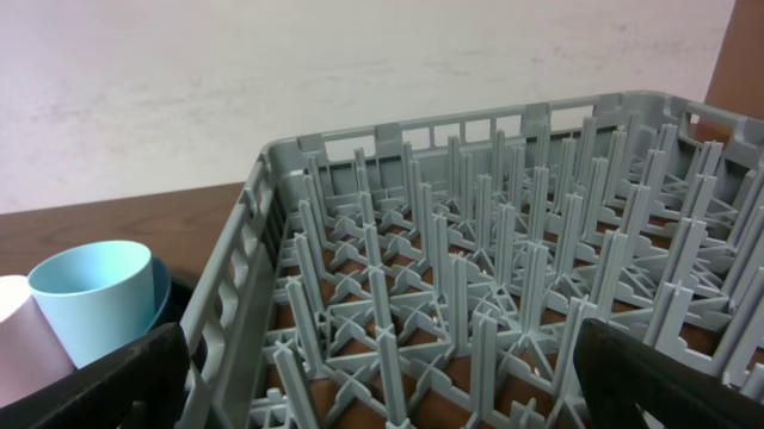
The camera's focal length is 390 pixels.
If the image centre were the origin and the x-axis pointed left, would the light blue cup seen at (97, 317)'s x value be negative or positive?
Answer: positive
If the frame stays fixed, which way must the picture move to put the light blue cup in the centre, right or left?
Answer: right
